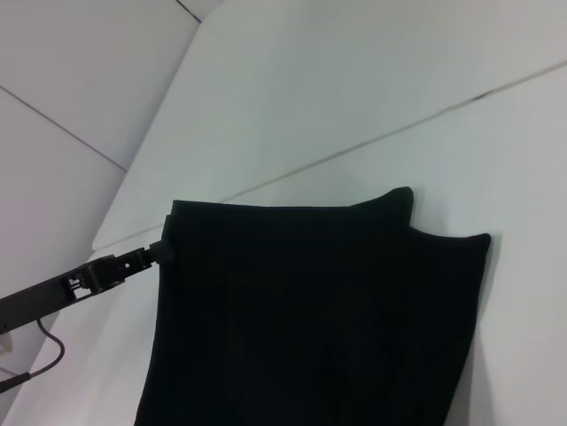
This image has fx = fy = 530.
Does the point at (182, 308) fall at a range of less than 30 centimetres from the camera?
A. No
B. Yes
A
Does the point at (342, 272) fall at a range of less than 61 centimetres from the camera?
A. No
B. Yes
B
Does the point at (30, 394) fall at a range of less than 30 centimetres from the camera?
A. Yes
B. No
B
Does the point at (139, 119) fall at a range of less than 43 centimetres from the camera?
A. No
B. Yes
A
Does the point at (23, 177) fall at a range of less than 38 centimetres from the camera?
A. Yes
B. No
B
